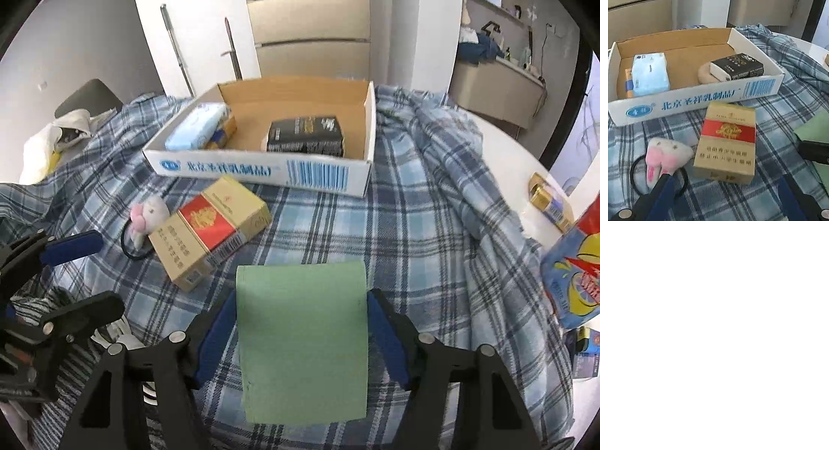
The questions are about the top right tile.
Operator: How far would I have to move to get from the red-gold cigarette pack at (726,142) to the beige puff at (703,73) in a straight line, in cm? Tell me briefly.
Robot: About 12.9 centimetres, straight-line.
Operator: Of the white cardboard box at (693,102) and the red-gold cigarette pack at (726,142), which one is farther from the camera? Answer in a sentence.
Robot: That would be the white cardboard box.
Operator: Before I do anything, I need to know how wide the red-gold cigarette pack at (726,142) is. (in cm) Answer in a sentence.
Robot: That'd be about 5.6 centimetres.
